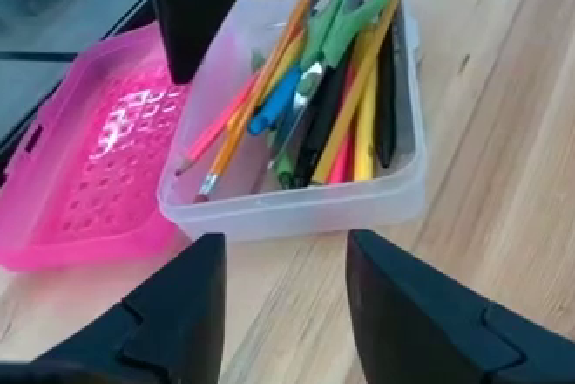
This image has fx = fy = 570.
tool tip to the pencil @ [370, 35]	9.6 inches
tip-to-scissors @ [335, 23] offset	1.9 inches right, 0.7 inches up, 9.7 inches forward
